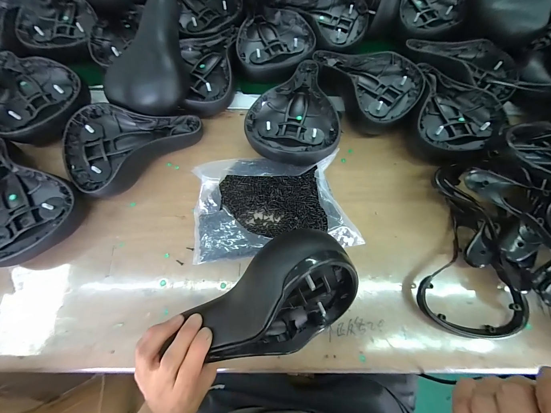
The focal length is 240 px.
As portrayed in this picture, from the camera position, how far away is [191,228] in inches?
17.88

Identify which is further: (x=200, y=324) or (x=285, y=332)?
(x=285, y=332)

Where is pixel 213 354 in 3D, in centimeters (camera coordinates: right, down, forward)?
(-7.0, 16.9, 27.4)

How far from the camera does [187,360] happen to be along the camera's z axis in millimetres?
246

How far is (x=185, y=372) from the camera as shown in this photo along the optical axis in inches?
9.61

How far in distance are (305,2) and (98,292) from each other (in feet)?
2.495

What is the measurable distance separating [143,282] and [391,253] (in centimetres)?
45.2

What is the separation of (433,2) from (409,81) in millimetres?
267

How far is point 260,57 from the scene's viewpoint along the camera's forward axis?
537 mm

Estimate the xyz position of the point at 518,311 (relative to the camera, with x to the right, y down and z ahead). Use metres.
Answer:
(0.402, 0.173, 0.398)

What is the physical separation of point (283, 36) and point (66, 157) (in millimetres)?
510

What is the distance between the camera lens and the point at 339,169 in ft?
1.640

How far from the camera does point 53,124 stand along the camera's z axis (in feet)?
1.514

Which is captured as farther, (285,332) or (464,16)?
(464,16)

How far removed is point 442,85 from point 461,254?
34.3cm

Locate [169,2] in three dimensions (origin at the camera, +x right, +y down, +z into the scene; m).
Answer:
(-0.205, -0.393, 0.464)

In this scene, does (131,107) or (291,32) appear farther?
(291,32)

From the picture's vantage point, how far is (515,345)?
0.405m

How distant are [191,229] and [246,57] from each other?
39.4 centimetres

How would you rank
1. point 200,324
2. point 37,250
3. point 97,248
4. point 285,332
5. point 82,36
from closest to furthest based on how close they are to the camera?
1. point 200,324
2. point 285,332
3. point 37,250
4. point 97,248
5. point 82,36

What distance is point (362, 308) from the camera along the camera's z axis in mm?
416

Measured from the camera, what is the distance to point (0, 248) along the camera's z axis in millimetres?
386

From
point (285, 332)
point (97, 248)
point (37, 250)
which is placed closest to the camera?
point (285, 332)
